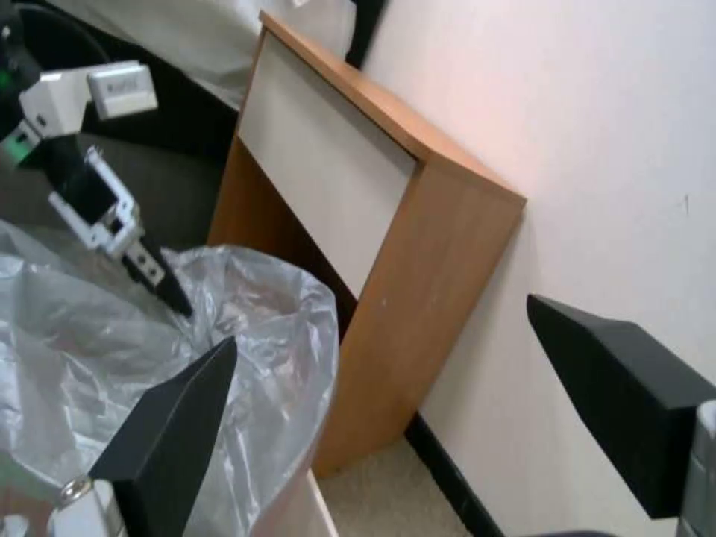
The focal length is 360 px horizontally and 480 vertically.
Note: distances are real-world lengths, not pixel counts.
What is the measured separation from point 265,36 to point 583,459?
0.709 meters

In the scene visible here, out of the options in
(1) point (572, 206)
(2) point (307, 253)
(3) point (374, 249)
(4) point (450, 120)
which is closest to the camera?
(3) point (374, 249)

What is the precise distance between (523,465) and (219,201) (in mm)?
652

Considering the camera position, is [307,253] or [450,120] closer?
[450,120]

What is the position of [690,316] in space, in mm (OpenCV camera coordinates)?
(443, 45, 482)

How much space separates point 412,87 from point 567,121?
1.052 feet

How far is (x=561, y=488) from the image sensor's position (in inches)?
23.07

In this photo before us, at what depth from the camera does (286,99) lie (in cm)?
54.7

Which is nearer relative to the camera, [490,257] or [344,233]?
[344,233]

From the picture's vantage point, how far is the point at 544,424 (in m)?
0.603

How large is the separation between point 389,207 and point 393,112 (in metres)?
0.098

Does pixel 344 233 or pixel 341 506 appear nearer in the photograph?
pixel 344 233

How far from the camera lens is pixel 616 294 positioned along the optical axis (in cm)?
53.8

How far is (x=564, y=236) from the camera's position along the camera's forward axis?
585mm

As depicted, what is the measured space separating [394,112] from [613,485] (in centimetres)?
52.0

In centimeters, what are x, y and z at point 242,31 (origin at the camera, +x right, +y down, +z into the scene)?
(-20.4, -31.6, 63.7)

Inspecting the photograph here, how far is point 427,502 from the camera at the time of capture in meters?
0.694

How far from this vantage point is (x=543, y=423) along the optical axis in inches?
23.81

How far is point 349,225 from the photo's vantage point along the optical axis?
0.463m

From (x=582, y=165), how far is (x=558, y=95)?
9.8 cm

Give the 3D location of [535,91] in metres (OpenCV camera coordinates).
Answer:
(0.302, -0.230, 0.617)

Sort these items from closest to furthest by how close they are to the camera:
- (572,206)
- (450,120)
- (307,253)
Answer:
(572,206) → (450,120) → (307,253)

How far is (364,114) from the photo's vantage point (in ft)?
1.433
